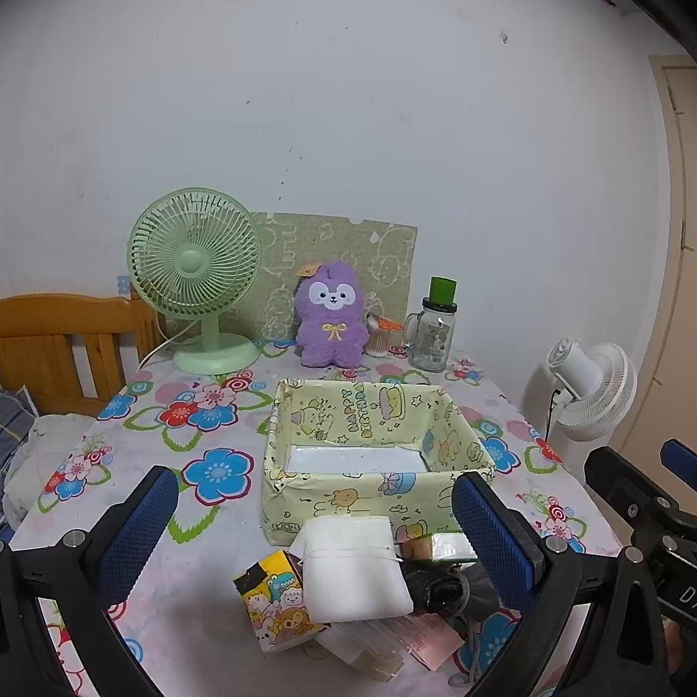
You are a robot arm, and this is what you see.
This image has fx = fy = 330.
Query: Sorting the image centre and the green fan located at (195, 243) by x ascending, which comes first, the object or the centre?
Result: the object
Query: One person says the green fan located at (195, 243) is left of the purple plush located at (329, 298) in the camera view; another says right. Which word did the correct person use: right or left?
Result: left
